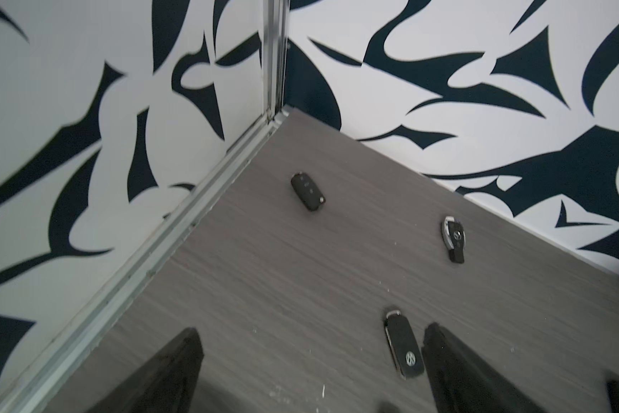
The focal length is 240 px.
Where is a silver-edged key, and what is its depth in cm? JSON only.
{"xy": [453, 239], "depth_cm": 40.0}
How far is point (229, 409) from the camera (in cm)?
25.6
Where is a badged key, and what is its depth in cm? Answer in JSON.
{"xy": [404, 348], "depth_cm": 30.1}
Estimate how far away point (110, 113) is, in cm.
24.1
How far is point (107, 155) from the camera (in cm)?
25.8
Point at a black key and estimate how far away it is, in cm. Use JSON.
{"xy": [307, 191], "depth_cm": 38.7}
